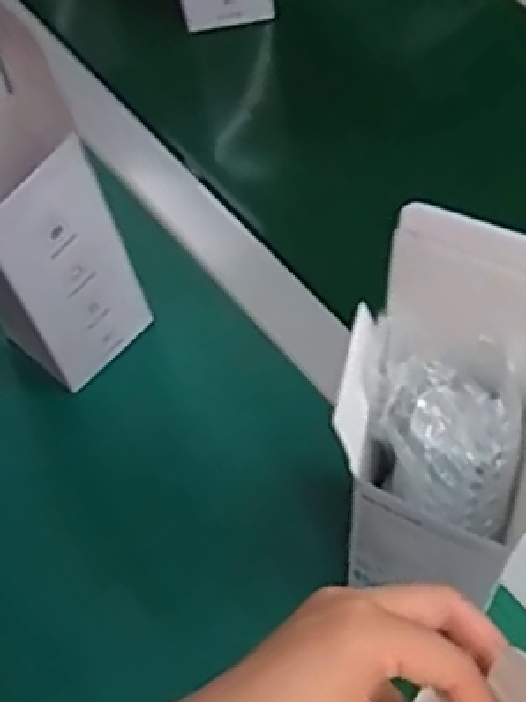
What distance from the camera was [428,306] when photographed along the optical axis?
40.6 centimetres

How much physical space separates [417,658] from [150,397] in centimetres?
52.0

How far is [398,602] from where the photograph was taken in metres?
0.349

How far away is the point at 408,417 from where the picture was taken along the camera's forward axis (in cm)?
41.8

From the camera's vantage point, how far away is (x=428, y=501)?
1.353ft

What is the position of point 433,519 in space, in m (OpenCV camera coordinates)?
(0.072, 0.070, 0.415)

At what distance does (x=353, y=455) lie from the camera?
16.01 inches

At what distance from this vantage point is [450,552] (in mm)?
420

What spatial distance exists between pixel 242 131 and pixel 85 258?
417mm

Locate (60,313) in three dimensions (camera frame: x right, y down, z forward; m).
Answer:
(-0.115, -0.022, 0.566)

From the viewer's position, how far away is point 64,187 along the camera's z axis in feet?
1.638

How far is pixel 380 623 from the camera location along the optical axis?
323mm

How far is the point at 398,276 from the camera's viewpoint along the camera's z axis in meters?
0.405

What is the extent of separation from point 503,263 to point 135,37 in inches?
27.79

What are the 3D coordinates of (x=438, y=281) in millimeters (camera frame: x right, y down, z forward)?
(72, -29, 396)
